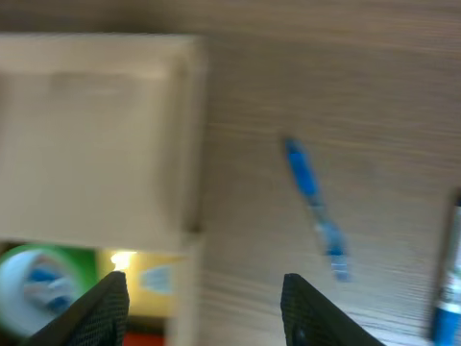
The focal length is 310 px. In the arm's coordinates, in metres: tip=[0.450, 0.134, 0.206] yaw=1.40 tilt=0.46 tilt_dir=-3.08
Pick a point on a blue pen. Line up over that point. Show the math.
Blue pen: at (305, 179)
Spot straight below the gripper: (230, 211)
Offset right in the image ≈ 0.072 m
Offset up in the image ≈ 0.032 m
Image right, in the arm's axes = (cos(yaw), sin(yaw)) = (cos(1.40), sin(1.40)) = (0.170, 0.985)
Image up, in the arm's axes = (-sin(yaw), cos(yaw)) = (-0.985, 0.170)
Move = offset right × image right + offset up × image up = 0.072 × (0.170, 0.985) + 0.032 × (-0.985, 0.170) = (-0.019, 0.076) m
Goal = tip + move = (0.450, 0.134) + (-0.019, 0.076) = (0.431, 0.210) m
Length of the move = √((-0.019)² + 0.076²) = 0.078 m
Lined up to begin with (within 0.02 m)? 0.078 ≥ 0.02, so no
